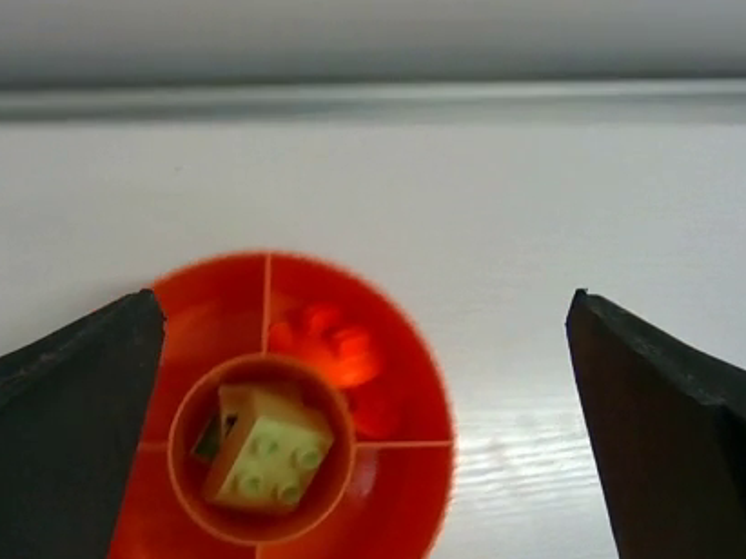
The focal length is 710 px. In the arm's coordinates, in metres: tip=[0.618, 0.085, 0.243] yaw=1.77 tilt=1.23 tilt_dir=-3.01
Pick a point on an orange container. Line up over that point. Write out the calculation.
Orange container: at (327, 552)
Where the gripper would land: (318, 380)
Error right in the picture ≈ 0.011 m
Error up in the picture ≈ -0.061 m
Picture right, in the arm's axes = (cos(yaw), sin(yaw)) = (cos(1.77), sin(1.77)) = (-0.198, 0.980)
Picture up, in the arm's axes = (-sin(yaw), cos(yaw)) = (-0.980, -0.198)
Move = error right × picture right + error up × picture up = 0.011 × (-0.198, 0.980) + (-0.061) × (-0.980, -0.198) = (0.058, 0.023) m
Target = tip + move = (0.618, 0.085) + (0.058, 0.023) = (0.676, 0.108) m
Length of the move = √(0.058² + 0.023²) = 0.062 m
Already lined up (within 0.02 m)? 0.062 ≥ 0.02, so no
